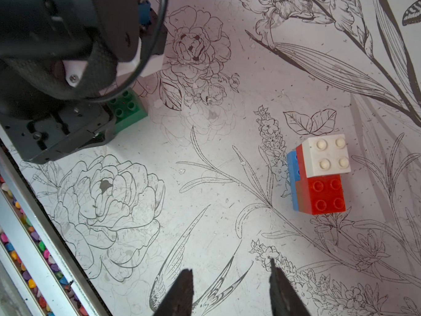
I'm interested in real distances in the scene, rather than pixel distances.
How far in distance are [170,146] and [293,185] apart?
0.155m

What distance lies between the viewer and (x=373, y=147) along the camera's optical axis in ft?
0.778

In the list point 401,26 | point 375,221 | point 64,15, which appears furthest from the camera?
point 401,26

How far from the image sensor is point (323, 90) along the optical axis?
25.5 cm

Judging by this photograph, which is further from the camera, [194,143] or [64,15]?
[194,143]

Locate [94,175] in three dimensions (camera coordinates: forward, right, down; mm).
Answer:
(272, -141, 20)

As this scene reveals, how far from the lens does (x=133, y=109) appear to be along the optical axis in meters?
0.256

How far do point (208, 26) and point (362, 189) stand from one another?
0.912ft

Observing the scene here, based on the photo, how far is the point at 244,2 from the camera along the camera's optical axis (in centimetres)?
28.7

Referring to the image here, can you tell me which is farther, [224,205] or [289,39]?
[289,39]

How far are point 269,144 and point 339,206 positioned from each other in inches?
4.14

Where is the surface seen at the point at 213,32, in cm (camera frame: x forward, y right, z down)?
(28.5, 0.5, -15.8)

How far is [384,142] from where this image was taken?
23.6 cm

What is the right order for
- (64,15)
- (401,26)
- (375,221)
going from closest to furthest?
(64,15), (375,221), (401,26)

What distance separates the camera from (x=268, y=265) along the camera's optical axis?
231mm

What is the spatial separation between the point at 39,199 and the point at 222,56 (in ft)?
0.927

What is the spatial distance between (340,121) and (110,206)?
29.9 centimetres

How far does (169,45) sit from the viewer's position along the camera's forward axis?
0.289 metres

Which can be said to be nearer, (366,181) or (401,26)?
(366,181)

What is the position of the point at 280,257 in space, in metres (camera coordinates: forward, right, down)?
(0.231, 0.081, 0.107)

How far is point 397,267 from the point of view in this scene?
0.702 ft

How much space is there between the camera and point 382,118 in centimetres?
24.1

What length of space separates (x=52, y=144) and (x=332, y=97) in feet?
0.967
